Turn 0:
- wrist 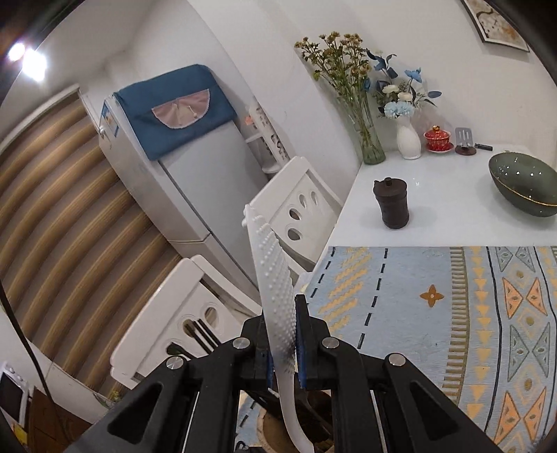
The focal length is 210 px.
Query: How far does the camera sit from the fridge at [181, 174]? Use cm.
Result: 84.4 cm
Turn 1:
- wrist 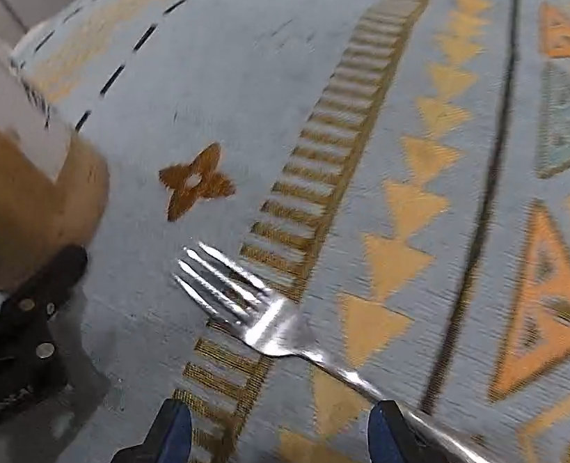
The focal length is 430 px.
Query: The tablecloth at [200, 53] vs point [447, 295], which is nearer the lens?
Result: point [447, 295]
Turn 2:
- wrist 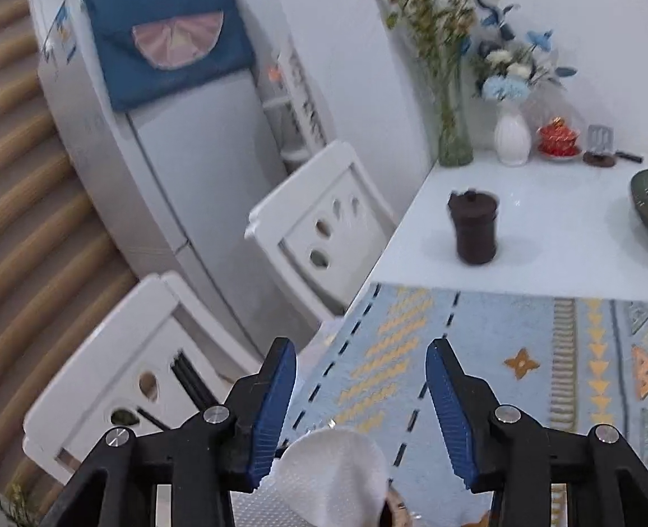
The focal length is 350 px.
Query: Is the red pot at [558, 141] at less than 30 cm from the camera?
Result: no
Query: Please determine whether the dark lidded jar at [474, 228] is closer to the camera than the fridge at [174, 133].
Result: yes
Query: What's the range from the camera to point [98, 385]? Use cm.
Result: 37.9 cm
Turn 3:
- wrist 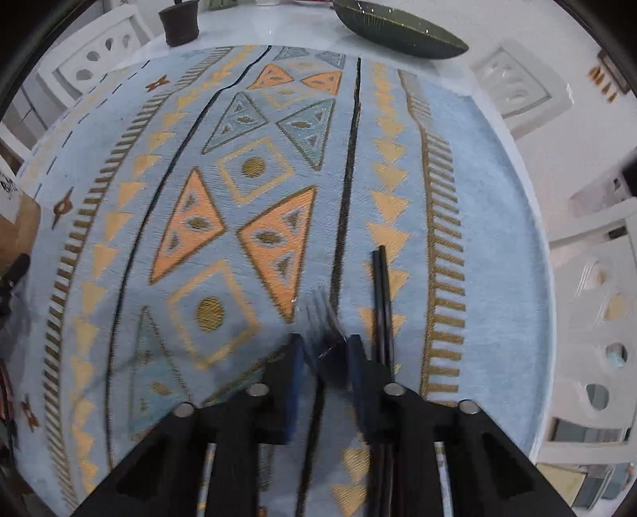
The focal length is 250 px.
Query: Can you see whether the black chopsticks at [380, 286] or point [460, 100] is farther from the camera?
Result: point [460, 100]
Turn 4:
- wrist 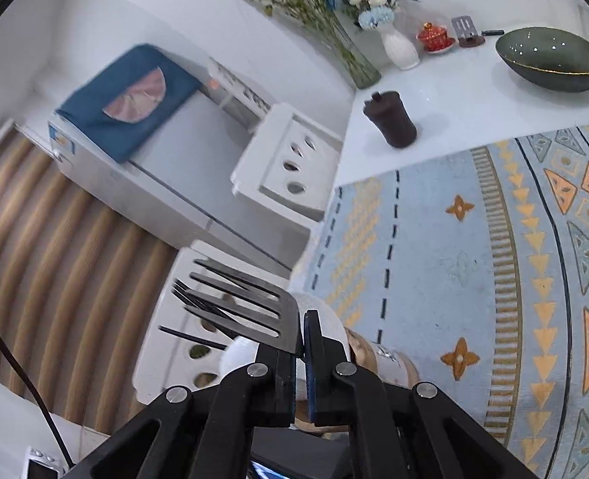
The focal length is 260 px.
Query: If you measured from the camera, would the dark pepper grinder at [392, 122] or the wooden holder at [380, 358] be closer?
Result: the wooden holder
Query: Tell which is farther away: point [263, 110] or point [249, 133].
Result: point [249, 133]
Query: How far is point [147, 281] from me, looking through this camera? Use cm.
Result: 132.3 cm
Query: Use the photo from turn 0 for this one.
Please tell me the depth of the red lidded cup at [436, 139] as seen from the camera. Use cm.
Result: 54.8 cm
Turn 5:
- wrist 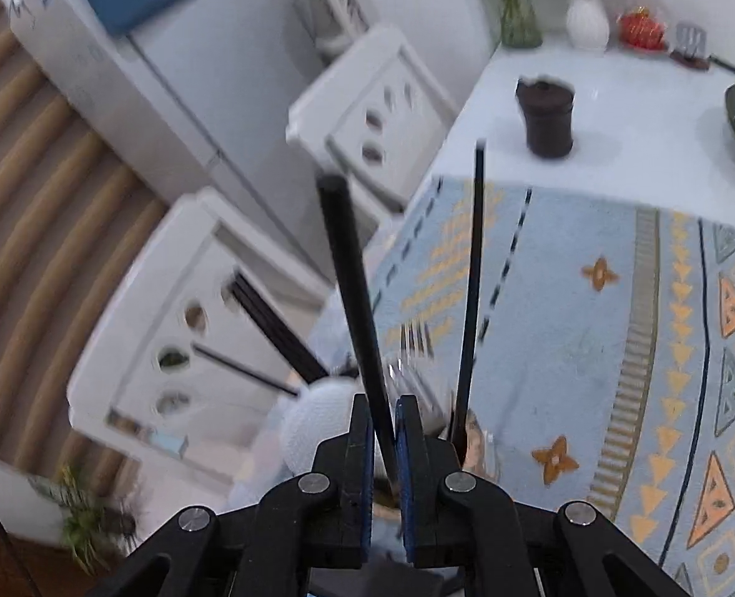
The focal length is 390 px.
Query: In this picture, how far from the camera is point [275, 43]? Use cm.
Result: 88.1 cm
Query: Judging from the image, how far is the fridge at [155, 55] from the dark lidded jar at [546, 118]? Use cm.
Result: 80.3 cm
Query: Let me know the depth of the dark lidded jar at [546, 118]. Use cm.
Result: 41.5 cm
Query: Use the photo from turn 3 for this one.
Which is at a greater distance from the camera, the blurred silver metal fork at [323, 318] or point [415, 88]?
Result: point [415, 88]
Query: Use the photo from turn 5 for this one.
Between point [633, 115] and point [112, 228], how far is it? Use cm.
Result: 158.8 cm
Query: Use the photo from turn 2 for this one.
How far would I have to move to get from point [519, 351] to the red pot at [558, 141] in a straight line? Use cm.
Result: 60.0 cm
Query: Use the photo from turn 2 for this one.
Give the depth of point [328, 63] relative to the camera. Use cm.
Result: 74.3 cm
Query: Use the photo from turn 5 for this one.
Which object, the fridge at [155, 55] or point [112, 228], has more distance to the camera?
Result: point [112, 228]
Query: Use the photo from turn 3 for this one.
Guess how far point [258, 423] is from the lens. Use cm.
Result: 6.8 cm
